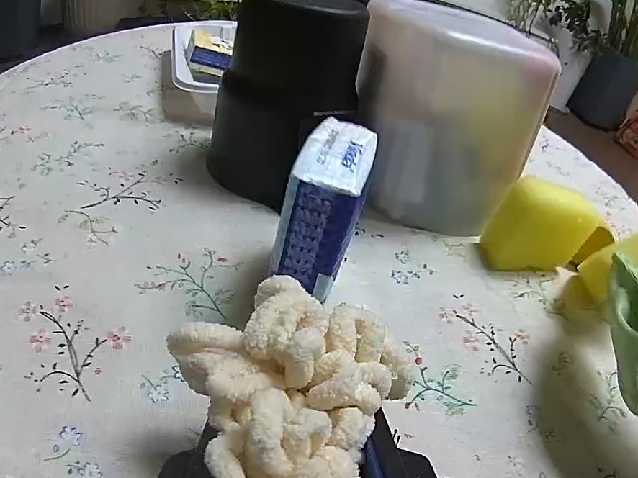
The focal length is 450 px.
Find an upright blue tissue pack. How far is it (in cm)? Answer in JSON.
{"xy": [330, 204], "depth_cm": 14.5}
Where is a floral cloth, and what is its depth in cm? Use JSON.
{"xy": [9, 277], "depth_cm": 18.1}
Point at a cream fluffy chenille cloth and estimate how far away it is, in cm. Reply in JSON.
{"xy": [297, 391], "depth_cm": 10.2}
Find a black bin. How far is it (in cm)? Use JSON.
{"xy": [284, 89], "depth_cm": 20.5}
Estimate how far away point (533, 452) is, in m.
0.169
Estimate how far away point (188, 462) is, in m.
0.092
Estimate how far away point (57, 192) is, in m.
0.225
